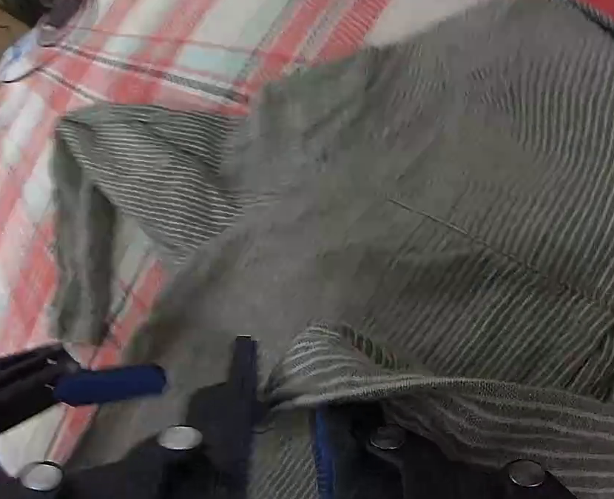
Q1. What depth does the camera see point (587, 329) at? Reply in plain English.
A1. 16.1 centimeters, roughly.

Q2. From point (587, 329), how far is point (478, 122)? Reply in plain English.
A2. Around 11.5 centimeters.

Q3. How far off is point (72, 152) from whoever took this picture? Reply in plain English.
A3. Maybe 35.6 centimeters.

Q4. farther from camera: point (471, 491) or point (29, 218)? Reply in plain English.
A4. Farther: point (29, 218)

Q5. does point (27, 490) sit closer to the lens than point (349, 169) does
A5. Yes

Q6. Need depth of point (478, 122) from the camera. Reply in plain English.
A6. 21.6 centimeters from the camera.

